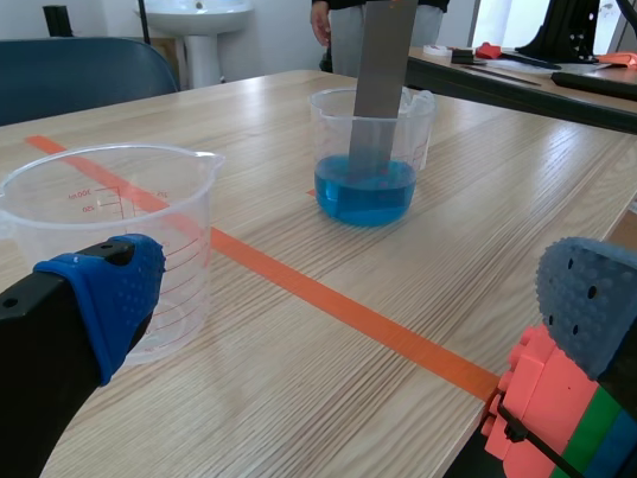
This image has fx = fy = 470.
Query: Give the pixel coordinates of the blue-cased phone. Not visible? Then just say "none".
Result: none
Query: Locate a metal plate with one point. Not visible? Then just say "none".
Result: 384,65
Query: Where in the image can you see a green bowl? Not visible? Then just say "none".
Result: none
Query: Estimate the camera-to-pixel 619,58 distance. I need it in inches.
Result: 43.9 inches
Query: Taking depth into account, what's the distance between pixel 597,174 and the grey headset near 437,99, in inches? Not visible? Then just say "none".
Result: none
